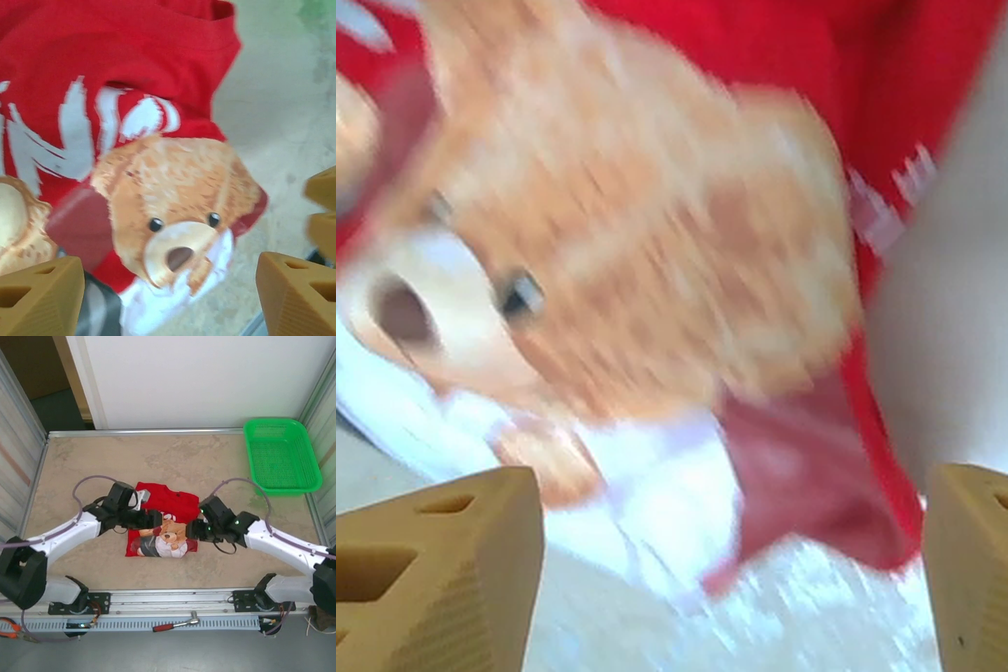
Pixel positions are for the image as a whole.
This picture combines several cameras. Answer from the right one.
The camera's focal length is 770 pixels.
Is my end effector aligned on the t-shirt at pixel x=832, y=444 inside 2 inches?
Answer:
yep
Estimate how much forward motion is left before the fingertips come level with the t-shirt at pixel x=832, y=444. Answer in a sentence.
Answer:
The forward offset of the t-shirt at pixel x=832, y=444 from the gripper's fingertips along the approach axis is 4 centimeters.
